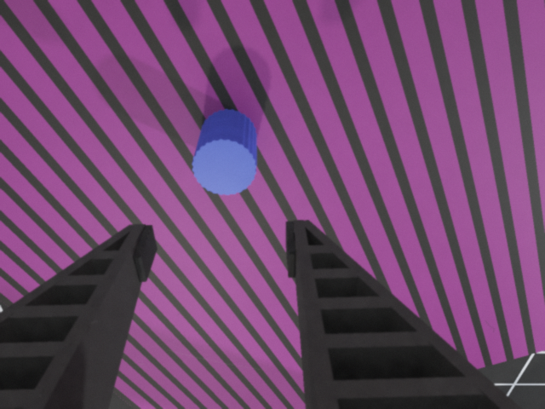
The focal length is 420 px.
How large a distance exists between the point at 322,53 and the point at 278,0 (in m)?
0.023

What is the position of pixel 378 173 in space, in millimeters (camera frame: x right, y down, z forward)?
(45, -13, 177)

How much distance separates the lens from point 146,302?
8.59 inches

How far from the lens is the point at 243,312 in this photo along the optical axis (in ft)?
0.736

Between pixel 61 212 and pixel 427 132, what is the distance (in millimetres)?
159

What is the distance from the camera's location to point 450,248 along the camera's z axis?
0.664 feet

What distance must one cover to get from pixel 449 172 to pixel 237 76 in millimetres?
97

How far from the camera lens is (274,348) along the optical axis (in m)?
0.243

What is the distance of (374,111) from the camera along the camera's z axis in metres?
0.161

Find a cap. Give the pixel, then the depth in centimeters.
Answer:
(226, 152), 14.1 centimeters

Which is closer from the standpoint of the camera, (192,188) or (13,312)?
(13,312)

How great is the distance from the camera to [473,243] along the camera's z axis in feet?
0.659

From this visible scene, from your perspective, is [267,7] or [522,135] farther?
[522,135]

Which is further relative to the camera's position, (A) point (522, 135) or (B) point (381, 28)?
(A) point (522, 135)

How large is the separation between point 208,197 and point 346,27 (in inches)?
3.43

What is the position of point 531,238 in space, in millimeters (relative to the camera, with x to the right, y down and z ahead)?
(123, 16, 200)

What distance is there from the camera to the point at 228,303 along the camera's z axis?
220mm

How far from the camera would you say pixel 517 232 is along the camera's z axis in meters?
0.198
